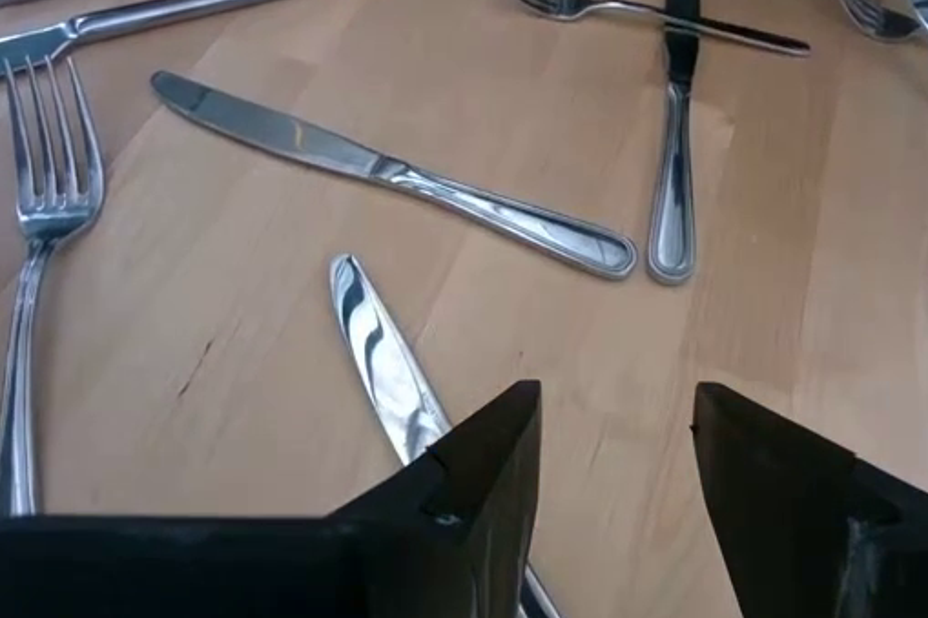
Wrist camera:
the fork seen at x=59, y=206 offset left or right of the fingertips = Left by 8in
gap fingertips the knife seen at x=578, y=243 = 5in
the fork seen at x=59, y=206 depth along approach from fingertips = 5in
